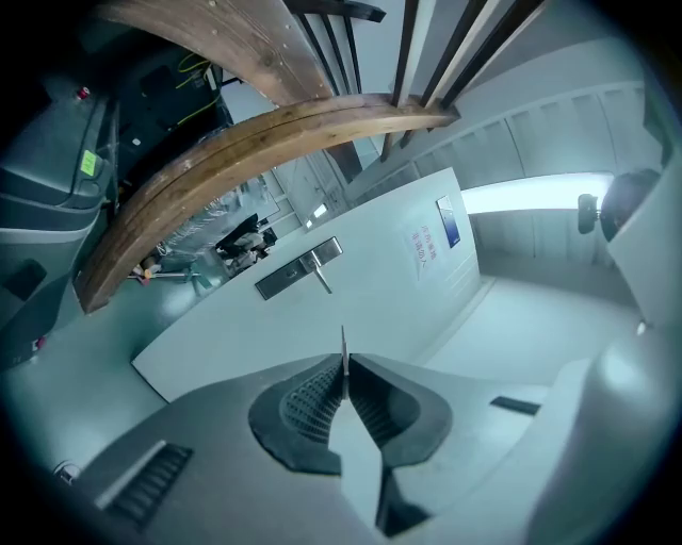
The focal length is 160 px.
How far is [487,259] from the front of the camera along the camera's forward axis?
1.224 meters

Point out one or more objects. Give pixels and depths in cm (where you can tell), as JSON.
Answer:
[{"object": "thin key", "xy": [344, 347]}, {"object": "lock plate", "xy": [297, 269], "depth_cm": 57.2}]

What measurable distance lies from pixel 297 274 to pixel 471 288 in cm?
117.9

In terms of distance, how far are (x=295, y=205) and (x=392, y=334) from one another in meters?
4.600

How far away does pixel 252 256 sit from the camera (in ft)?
10.028

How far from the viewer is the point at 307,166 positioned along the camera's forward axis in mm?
3278

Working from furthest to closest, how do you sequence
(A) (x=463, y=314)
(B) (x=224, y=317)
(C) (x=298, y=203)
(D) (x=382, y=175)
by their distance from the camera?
(C) (x=298, y=203), (D) (x=382, y=175), (A) (x=463, y=314), (B) (x=224, y=317)

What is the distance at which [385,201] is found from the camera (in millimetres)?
656

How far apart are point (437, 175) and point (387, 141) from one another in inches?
22.48

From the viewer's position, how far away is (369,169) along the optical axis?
1.905 m

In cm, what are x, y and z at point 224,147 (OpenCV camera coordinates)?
(-38.0, -40.4, 36.6)

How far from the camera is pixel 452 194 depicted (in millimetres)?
798

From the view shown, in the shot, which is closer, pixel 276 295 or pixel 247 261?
pixel 276 295

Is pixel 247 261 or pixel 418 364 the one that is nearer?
pixel 418 364

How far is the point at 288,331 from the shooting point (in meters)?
0.596

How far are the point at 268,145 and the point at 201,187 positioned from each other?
0.832 ft

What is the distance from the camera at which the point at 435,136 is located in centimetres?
97.3

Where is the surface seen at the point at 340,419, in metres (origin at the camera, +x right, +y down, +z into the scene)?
(-0.015, 0.821, 0.714)
